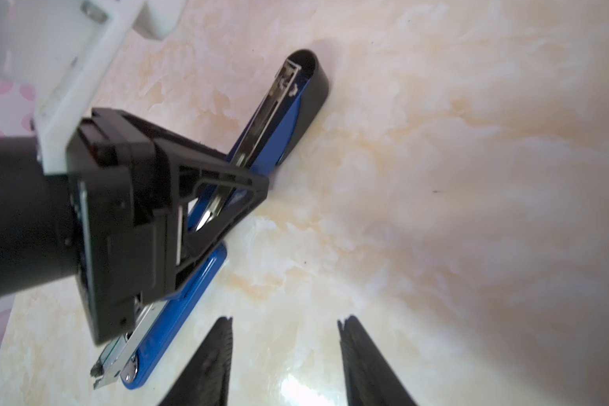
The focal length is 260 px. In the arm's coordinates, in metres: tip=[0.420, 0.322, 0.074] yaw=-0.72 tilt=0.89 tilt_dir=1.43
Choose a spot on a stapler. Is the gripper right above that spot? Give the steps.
Stapler: pixel (277, 107)
Where the gripper would land: (345, 303)
Offset right in the picture ≈ -0.024 m
Offset up in the picture ≈ 0.104 m
Picture right, in the arm's axes = (cos(yaw), sin(yaw)) = (cos(-0.72), sin(-0.72)) = (0.752, -0.659)
Picture up, in the arm's axes = (-sin(yaw), cos(yaw)) = (0.659, 0.752)
Move = offset right * picture right + offset up * picture up = -0.024 * (0.752, -0.659) + 0.104 * (0.659, 0.752) = (0.050, 0.094) m
New position = tip + move = (0.420, 0.322) + (0.050, 0.094) = (0.470, 0.416) m
Distance to move = sqrt(0.050^2 + 0.094^2) = 0.106 m
Lined up (within 0.02 m)? 0.106 >= 0.02, so no
